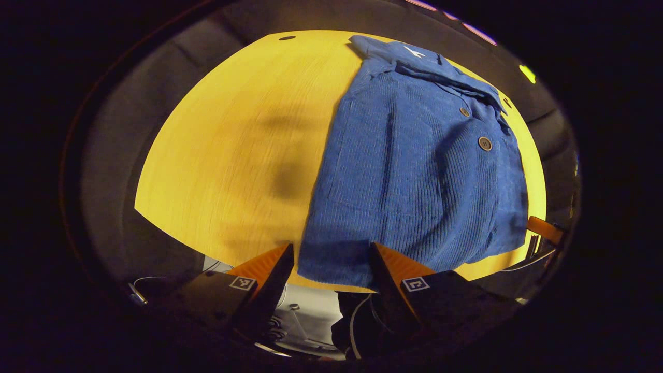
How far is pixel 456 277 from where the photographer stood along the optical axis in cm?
6.2

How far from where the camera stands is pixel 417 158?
15.0 cm

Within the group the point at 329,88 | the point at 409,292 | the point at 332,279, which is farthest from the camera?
the point at 329,88

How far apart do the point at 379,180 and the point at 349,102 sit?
0.356ft

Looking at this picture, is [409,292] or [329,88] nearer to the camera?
[409,292]

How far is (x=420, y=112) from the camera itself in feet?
0.551

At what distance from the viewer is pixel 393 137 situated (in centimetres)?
15.3

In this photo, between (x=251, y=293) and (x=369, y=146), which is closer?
(x=251, y=293)

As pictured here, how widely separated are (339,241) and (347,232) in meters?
0.011

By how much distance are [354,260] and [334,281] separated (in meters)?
0.029

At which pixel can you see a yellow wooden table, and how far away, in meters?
[228,145], 0.151 meters

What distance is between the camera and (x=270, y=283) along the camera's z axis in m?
0.079

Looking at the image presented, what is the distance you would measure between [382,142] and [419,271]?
0.439 feet

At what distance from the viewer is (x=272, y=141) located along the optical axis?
0.508 ft

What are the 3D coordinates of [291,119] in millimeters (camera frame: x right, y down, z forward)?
(-43, -88, 162)

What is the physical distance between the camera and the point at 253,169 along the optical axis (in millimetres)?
148

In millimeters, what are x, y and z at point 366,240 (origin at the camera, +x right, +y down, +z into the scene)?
(31, 49, 134)

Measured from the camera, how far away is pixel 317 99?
0.560 feet
